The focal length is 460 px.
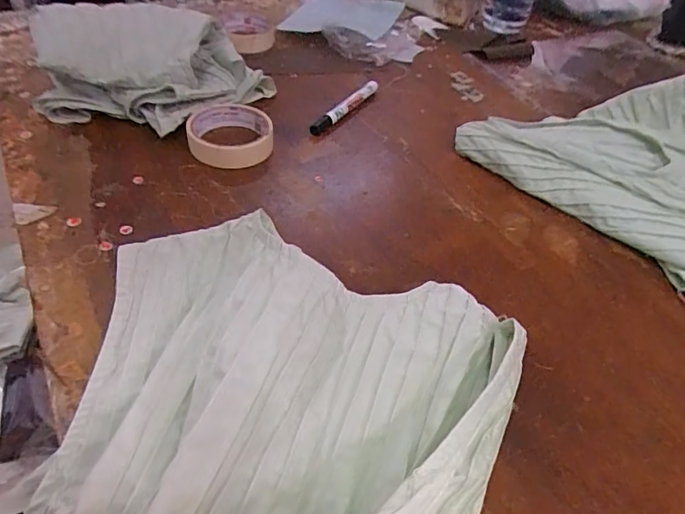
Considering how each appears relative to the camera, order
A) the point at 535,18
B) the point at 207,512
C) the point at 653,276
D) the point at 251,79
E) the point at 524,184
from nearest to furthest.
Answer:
the point at 207,512 < the point at 653,276 < the point at 524,184 < the point at 251,79 < the point at 535,18

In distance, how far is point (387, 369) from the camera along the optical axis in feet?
1.038

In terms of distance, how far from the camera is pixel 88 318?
1.122 feet

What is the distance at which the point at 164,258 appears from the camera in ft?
1.219

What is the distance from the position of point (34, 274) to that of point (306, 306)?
22.7 cm

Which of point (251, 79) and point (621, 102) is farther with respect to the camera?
point (251, 79)

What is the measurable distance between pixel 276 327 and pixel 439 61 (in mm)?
576

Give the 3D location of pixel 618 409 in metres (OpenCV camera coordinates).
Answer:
(0.202, 0.111, 0.333)

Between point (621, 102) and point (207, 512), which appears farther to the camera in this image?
point (621, 102)

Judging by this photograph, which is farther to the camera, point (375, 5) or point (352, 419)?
point (375, 5)

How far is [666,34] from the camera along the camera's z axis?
30.28 inches

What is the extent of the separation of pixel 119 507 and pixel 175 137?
37.9 centimetres

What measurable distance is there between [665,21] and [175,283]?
88.1cm

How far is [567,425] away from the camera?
320mm

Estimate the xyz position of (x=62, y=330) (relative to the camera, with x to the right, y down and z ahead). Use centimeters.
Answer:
(-20.2, 5.3, 33.6)

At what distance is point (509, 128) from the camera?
526 millimetres

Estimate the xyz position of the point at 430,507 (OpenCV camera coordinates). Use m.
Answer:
(0.043, 0.121, 0.220)

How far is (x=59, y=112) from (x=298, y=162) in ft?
0.858

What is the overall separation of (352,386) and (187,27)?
44.6 cm

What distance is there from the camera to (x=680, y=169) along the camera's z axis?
470mm

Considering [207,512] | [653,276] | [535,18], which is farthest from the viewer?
[535,18]

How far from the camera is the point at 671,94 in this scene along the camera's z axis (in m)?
0.492

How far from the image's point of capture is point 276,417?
0.271 m
